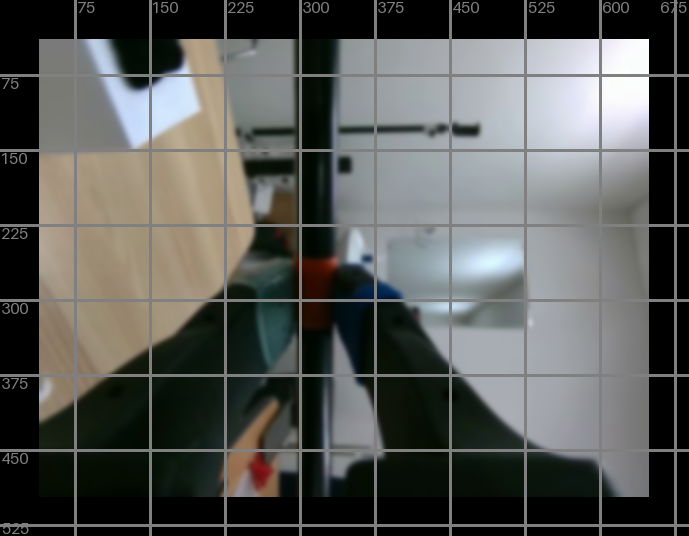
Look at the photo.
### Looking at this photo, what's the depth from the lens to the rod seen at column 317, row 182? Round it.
0.1 m

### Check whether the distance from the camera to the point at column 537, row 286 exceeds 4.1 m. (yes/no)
no

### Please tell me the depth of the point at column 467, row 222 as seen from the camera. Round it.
2.6 m

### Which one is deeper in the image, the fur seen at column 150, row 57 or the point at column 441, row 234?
the point at column 441, row 234

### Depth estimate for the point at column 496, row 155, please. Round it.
2.0 m

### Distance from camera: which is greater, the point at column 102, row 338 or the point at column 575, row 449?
the point at column 575, row 449

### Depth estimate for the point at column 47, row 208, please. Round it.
0.3 m

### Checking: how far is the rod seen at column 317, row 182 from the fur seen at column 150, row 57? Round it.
0.2 m

